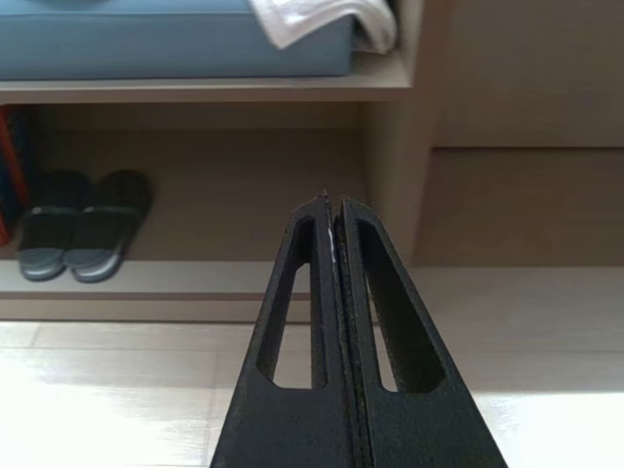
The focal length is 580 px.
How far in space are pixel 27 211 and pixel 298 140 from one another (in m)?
0.556

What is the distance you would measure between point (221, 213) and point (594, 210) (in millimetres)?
747

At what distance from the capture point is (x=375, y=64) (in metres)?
0.730

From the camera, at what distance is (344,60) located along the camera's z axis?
0.699 meters

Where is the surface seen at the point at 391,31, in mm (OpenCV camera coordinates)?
(99, -252, 726)

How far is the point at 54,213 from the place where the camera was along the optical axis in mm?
997

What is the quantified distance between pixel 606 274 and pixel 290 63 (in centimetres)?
72.1

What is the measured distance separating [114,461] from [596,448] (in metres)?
0.666

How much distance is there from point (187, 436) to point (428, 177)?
0.743m

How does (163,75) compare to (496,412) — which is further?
(496,412)

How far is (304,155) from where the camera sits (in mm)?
1200

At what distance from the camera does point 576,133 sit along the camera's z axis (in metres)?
1.334

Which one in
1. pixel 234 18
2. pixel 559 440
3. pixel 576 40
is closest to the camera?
pixel 234 18

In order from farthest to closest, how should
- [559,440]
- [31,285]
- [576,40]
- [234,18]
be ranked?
[576,40], [31,285], [559,440], [234,18]

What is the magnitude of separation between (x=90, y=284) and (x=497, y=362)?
66.2 cm

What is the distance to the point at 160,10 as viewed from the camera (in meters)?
0.661

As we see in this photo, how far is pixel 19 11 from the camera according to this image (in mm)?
653

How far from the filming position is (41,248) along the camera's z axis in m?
0.939

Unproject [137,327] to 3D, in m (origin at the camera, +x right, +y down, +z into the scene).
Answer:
(-0.293, 0.155, 0.951)

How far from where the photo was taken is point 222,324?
96.1 centimetres

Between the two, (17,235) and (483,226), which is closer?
(17,235)

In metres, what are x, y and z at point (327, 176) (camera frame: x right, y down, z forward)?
(0.029, -0.115, 1.149)
